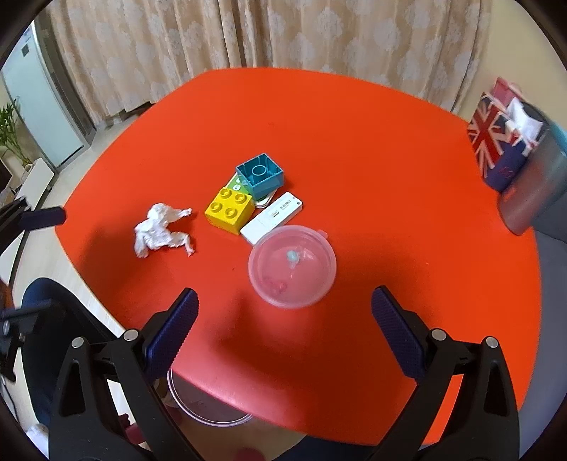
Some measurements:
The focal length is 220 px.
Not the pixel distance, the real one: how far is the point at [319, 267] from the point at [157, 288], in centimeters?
~13.7 centimeters
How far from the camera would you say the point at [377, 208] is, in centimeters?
Depth: 19.2 centimeters.
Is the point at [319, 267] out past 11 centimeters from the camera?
yes
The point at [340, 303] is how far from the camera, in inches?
6.0 inches, roughly.
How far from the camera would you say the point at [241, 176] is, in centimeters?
That's 18.2 centimeters.
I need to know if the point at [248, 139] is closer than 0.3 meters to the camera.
yes
